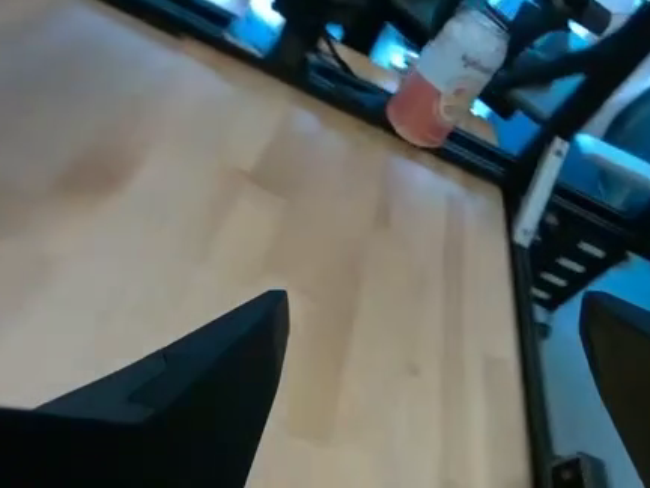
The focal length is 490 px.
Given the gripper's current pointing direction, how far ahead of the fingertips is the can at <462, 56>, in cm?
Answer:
I'd say 35.2 cm.
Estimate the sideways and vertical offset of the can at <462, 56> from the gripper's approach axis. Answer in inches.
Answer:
It's 2.1 in right and 1.9 in up in the gripper's frame.
